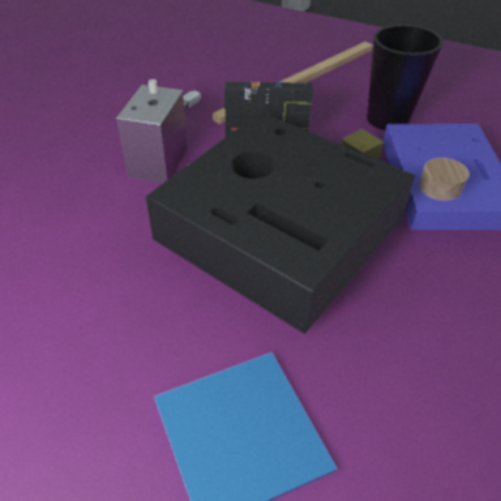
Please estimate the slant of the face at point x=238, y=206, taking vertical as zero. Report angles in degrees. 90
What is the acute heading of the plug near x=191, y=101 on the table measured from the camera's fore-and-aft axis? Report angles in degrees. 34
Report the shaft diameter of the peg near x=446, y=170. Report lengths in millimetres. 38
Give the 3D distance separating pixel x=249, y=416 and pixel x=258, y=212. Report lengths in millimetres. 168
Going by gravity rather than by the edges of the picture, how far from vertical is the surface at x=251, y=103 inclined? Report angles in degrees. 0
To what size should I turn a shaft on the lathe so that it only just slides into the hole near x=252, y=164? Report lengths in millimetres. 40
